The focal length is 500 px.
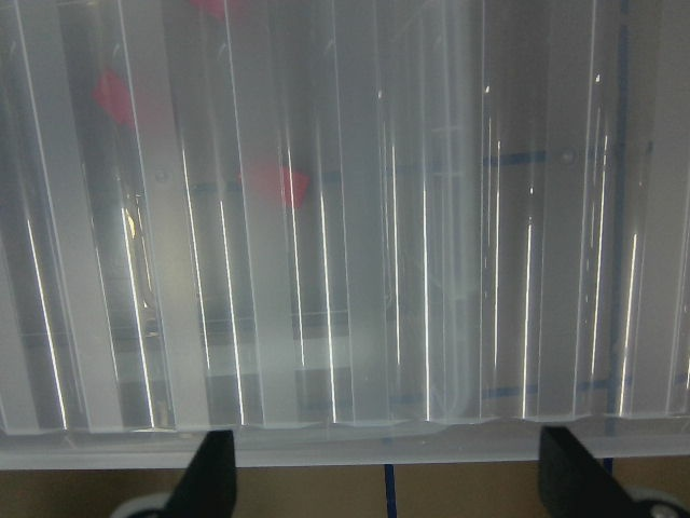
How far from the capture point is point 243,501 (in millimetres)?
550

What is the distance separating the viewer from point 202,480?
11.7cm

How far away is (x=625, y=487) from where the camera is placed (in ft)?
1.754

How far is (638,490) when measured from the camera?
0.532 metres

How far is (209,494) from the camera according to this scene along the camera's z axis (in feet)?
0.394

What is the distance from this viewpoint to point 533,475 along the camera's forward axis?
540 mm
